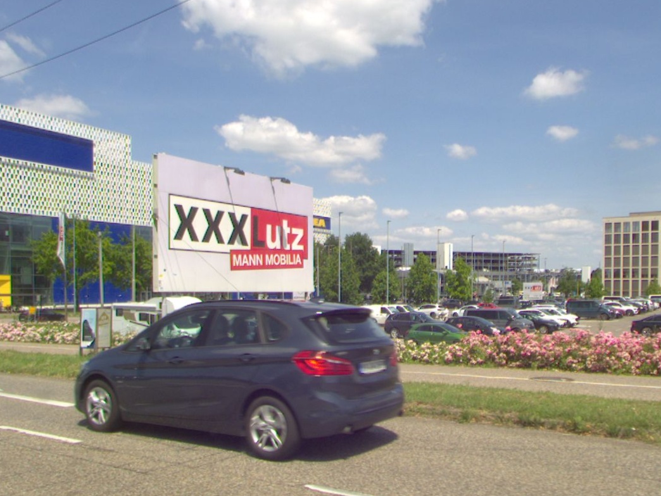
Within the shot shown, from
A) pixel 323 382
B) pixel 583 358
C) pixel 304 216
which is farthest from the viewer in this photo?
pixel 304 216

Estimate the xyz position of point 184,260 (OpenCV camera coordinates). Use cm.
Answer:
(-477, 40, 2070)

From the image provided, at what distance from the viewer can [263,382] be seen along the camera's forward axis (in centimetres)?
608

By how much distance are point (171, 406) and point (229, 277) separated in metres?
15.7

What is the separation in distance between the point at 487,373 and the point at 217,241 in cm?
1229

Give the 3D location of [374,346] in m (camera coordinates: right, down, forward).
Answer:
(0.42, 0.91, 5.92)

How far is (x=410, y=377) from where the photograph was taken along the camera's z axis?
631 cm

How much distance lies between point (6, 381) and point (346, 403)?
9.33 m

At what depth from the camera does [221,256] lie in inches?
867

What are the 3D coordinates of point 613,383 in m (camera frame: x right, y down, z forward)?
(4.96, 2.27, 10.58)

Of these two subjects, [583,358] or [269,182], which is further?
[269,182]

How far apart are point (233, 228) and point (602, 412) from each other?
657 inches

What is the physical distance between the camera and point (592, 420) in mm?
7233

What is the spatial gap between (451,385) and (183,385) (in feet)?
15.6

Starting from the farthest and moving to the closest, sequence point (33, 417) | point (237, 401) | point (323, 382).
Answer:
point (33, 417) → point (237, 401) → point (323, 382)

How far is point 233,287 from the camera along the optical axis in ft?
73.7

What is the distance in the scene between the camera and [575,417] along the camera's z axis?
7.38 m

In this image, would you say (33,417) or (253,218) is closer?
(33,417)

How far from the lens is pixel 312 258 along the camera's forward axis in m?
26.3

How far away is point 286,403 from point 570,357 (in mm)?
8446

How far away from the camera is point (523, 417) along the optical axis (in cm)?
750

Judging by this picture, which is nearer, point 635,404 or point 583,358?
point 635,404

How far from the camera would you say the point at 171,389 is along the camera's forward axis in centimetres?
677
